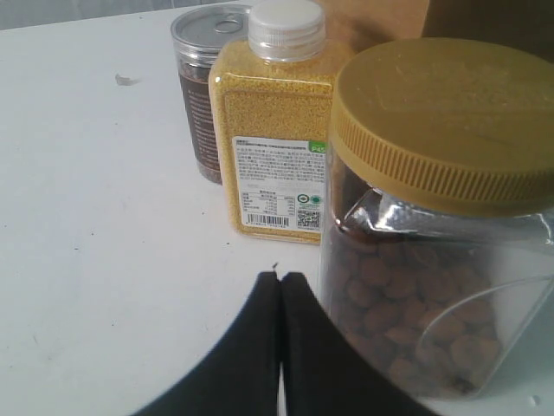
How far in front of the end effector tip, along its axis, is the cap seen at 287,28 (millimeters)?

120 millimeters ahead.

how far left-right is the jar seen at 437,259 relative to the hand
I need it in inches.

Looks like 2.2 inches right.

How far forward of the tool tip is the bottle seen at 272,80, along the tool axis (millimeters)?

That'd be 123 millimeters.

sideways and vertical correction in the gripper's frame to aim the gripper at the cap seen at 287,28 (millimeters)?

To line the gripper up with the cap seen at 287,28 in its own frame, it should move 4 millimeters right and 72 millimeters up.

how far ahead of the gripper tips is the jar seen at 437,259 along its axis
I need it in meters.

Still 0.033 meters.

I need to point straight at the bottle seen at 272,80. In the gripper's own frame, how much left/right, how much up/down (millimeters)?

It's 3 millimeters left and 47 millimeters up in the gripper's frame.

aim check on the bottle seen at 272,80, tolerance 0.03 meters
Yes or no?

no

